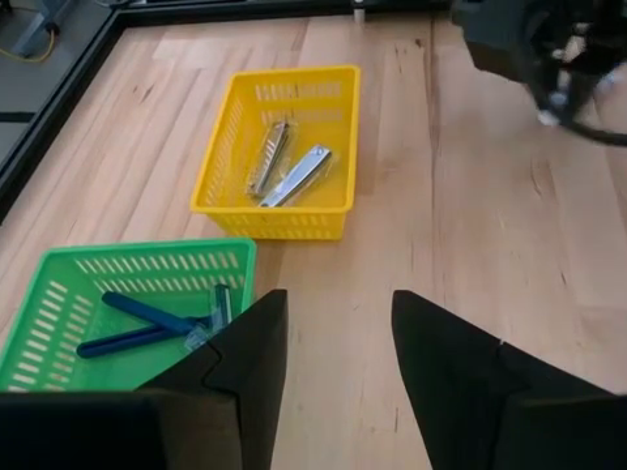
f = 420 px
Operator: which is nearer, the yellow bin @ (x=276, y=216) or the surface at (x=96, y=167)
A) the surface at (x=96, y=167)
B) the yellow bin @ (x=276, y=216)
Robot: B
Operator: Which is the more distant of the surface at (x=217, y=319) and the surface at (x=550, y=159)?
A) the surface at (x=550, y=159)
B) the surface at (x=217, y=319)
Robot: A
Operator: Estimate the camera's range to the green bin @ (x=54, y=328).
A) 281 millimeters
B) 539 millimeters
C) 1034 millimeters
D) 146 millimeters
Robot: A
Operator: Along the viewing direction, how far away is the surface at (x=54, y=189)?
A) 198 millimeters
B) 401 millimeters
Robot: B
